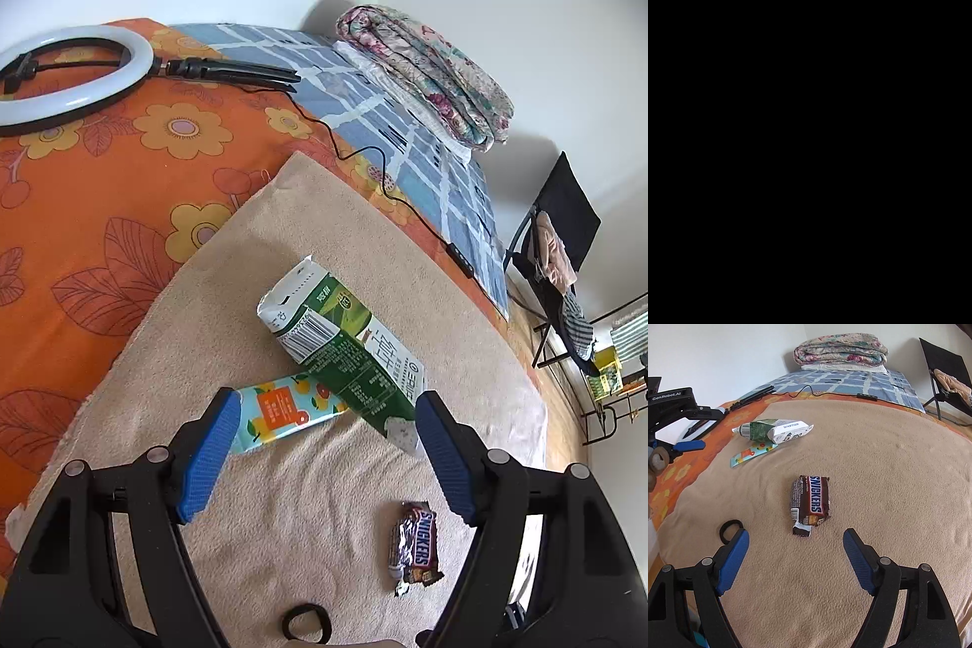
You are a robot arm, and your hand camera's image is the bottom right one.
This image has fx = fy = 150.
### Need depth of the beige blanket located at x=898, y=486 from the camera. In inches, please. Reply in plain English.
The distance from the camera to the beige blanket located at x=898, y=486 is 7.6 inches.

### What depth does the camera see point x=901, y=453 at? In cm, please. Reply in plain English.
Point x=901, y=453 sits 23.0 centimetres from the camera.

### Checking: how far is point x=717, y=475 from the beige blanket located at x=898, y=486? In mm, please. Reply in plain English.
The distance from point x=717, y=475 to the beige blanket located at x=898, y=486 is 313 millimetres.

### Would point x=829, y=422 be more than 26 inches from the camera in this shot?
no

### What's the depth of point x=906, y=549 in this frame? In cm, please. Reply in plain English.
In this image, the depth of point x=906, y=549 is roughly 13.9 centimetres.

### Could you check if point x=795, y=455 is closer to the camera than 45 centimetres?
yes

